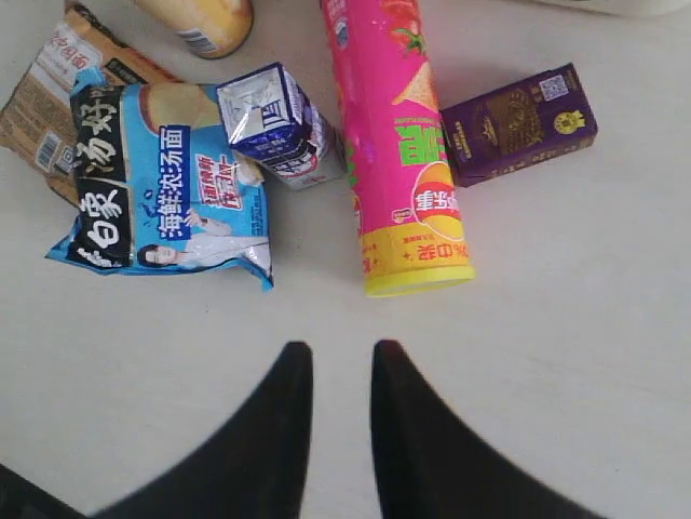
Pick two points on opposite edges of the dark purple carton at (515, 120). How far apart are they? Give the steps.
Real size ≈ 5.3 cm
Edge pixels: (504, 86), (530, 164)
Apparent size = √((530 - 504)² + (164 - 86)²) = 82 px
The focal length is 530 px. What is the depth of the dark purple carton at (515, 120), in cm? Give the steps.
Distance = focal length × real size / apparent size = 530 × 5.3 / 82 = 34.3 cm
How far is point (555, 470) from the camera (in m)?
0.33
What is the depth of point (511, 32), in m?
0.39
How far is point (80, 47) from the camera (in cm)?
44.6
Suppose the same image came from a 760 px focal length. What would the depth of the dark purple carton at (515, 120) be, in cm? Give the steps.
Distance = focal length × real size / apparent size = 760 × 5.3 / 82 = 49.1 cm
